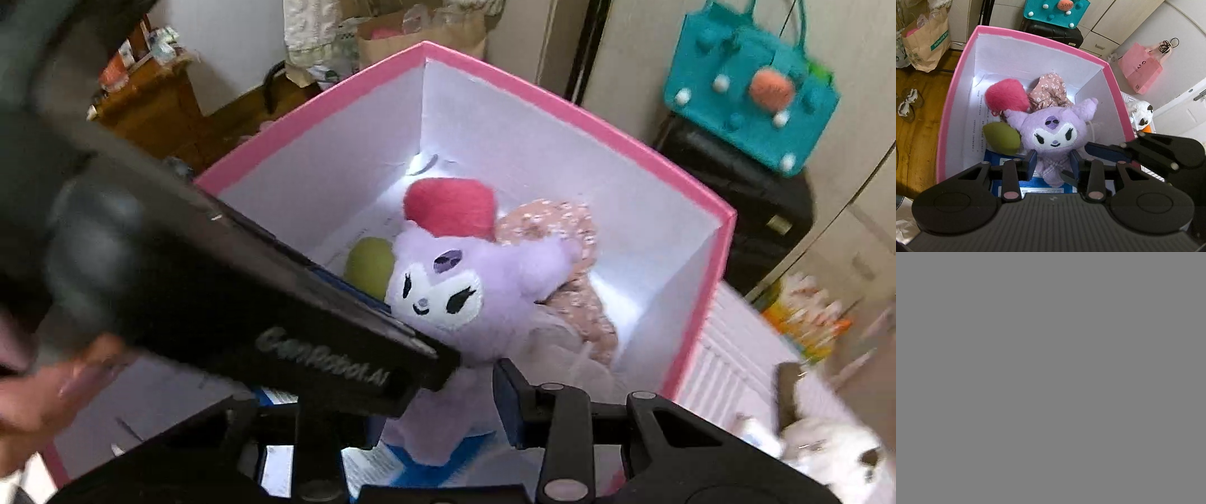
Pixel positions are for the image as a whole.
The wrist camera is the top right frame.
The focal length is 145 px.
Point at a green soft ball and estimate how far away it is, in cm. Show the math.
Location: (1002, 137)
Opposite edges: (1001, 121), (1001, 154)
Apparent size = 154 - 121 = 33 px
True size ≈ 4.0 cm
Distance = focal length · true size / apparent size = 145 · 4.0 / 33 = 17.6 cm
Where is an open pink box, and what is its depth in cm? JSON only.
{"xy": [960, 64], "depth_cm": 10.0}
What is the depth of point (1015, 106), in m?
0.190
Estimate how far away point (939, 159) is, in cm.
6.8
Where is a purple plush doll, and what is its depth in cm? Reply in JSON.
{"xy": [1055, 135], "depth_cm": 14.9}
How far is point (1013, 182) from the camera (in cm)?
7.4
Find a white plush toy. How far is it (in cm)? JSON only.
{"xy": [1141, 114], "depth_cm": 30.5}
